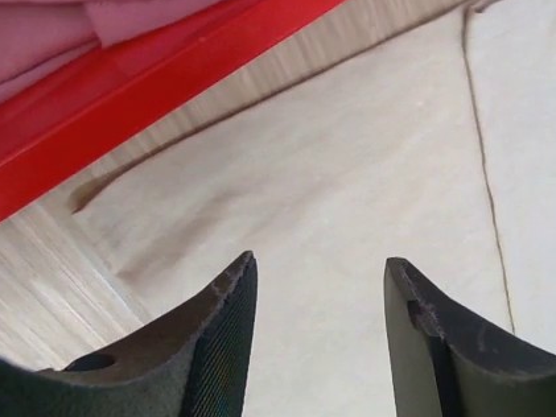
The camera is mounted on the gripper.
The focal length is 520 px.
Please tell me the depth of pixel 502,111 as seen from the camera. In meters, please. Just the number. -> 0.315
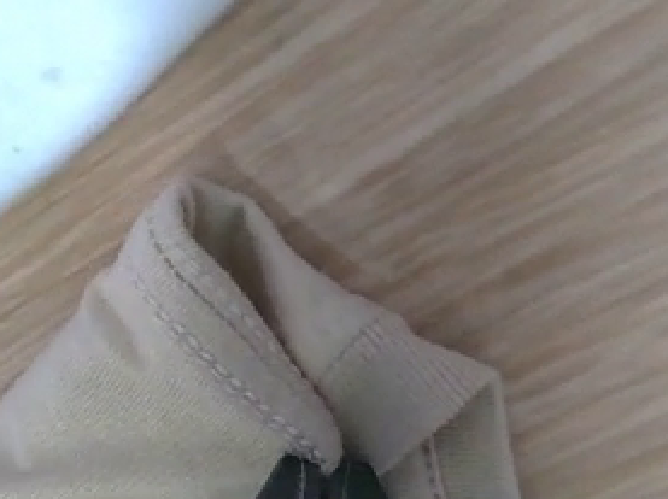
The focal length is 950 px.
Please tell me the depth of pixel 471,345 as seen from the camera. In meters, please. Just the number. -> 0.142
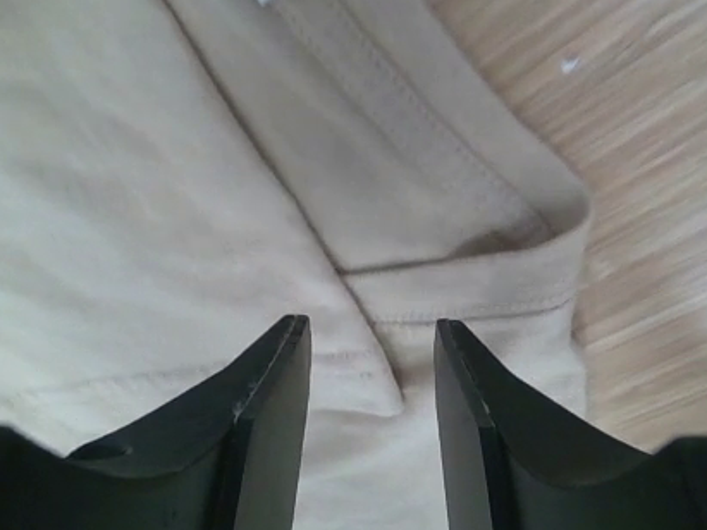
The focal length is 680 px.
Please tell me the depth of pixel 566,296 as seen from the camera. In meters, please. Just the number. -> 0.164
